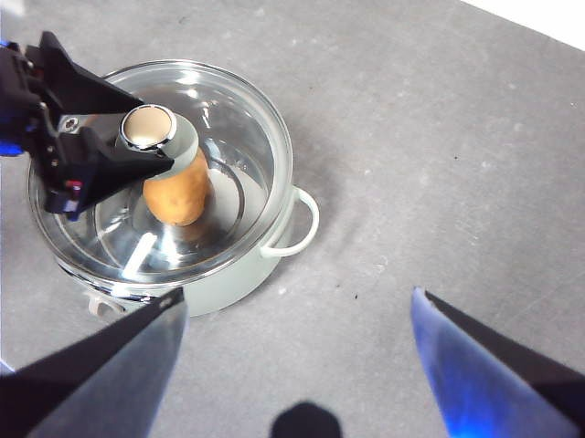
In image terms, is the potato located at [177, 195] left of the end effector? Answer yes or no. Yes
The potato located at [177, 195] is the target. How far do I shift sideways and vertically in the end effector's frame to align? 12.0cm left, then 5.5cm down
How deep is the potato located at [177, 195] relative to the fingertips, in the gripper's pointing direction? 27.5cm
